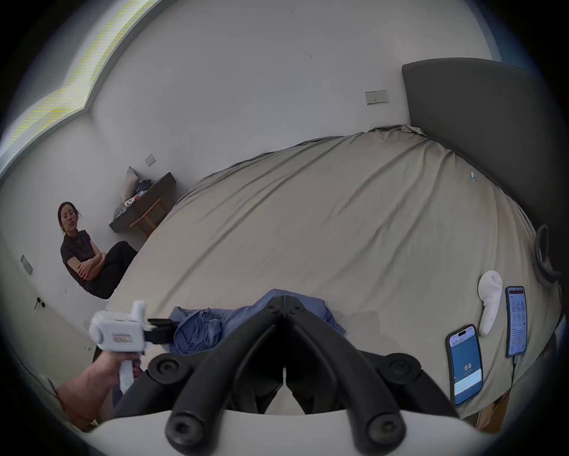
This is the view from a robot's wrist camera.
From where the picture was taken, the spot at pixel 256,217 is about 24.6 inches away.
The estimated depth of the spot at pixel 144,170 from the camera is 56.6 inches.
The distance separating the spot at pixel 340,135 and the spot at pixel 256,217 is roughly 37.9 inches.
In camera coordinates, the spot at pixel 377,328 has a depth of 9.5 inches.
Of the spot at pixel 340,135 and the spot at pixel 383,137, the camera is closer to the spot at pixel 383,137.
